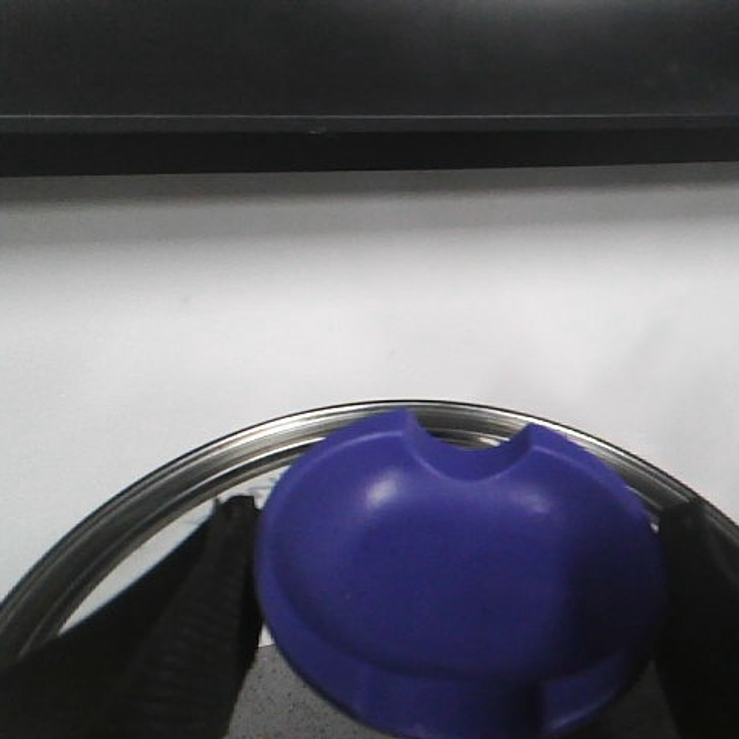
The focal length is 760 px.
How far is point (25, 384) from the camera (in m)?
0.357
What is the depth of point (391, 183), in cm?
37.6
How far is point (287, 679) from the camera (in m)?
0.450
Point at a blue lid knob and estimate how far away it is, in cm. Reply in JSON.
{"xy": [454, 591], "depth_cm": 11.7}
